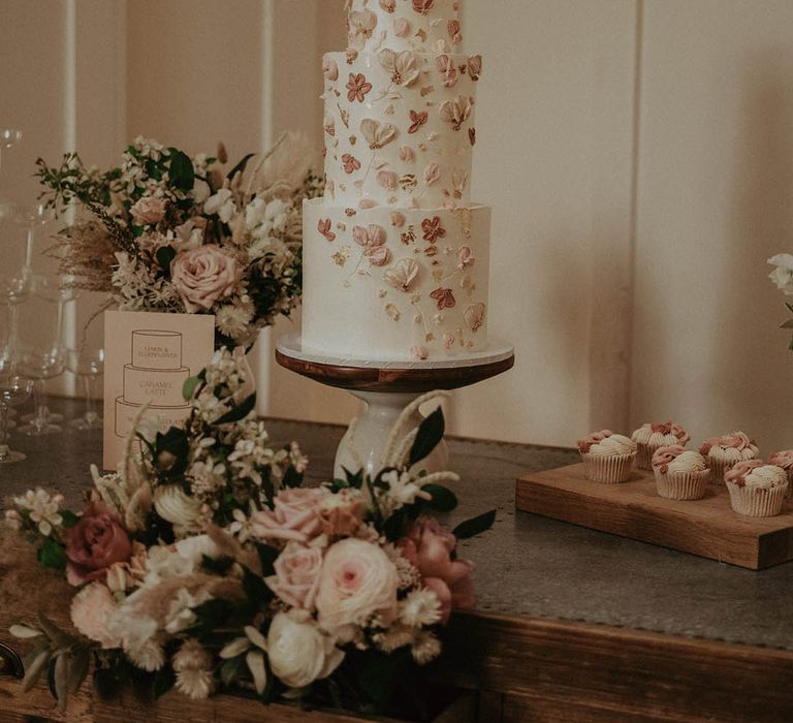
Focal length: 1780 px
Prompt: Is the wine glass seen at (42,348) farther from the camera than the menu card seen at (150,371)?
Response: yes

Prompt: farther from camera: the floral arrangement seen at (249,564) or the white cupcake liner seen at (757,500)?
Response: The white cupcake liner is the farther one.

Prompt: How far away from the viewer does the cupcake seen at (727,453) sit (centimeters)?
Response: About 208 centimeters from the camera.

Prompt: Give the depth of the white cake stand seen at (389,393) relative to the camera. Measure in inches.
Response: About 82 inches from the camera.

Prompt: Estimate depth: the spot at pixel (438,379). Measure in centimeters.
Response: I'd say 205 centimeters.

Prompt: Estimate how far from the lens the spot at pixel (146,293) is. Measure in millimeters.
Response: The spot at pixel (146,293) sits about 2255 millimeters away.

